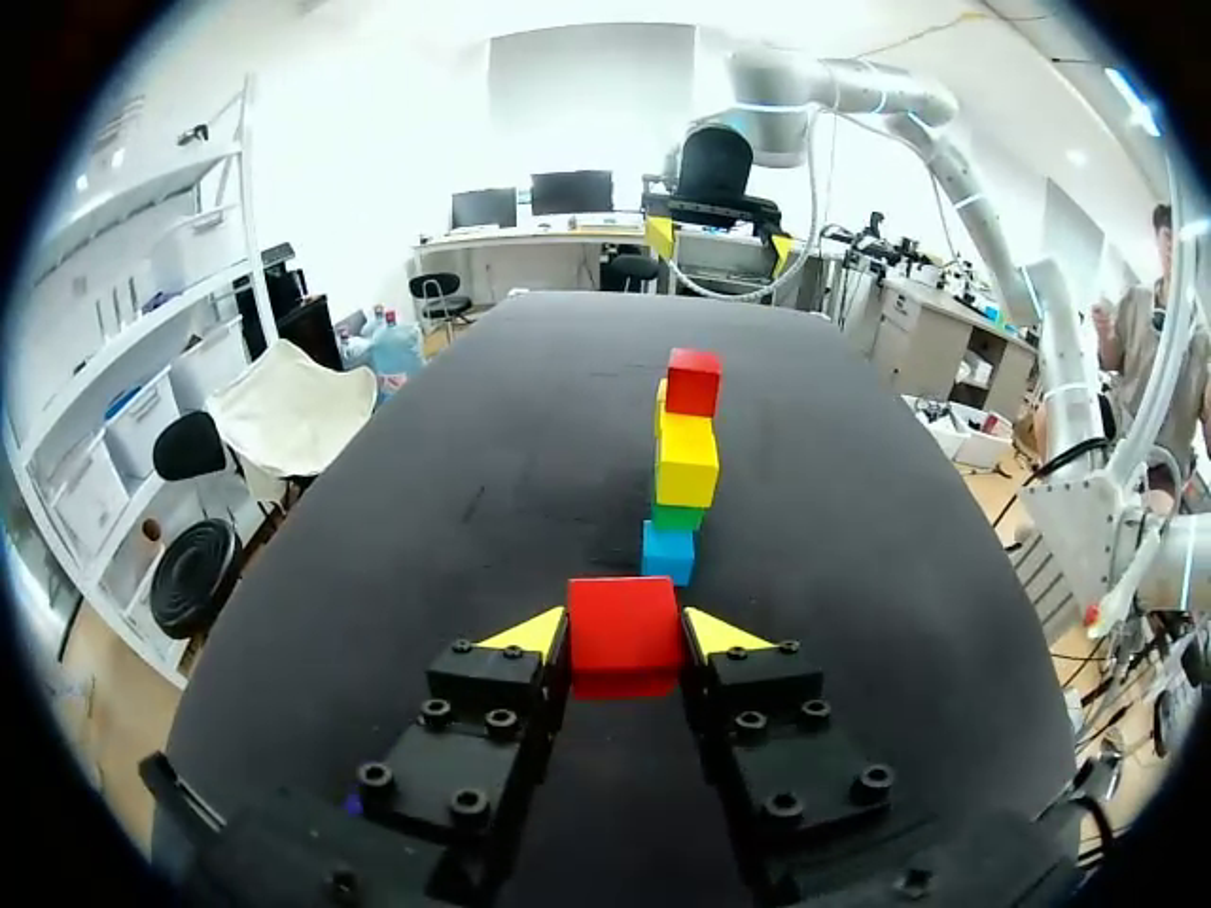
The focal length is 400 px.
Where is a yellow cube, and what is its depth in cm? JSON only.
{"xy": [687, 458], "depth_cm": 20.5}
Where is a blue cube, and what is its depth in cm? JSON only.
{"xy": [666, 547], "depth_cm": 23.4}
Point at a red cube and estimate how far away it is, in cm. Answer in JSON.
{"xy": [625, 619], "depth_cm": 10.4}
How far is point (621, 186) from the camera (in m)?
2.576
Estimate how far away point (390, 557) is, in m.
0.252
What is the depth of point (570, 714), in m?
0.179
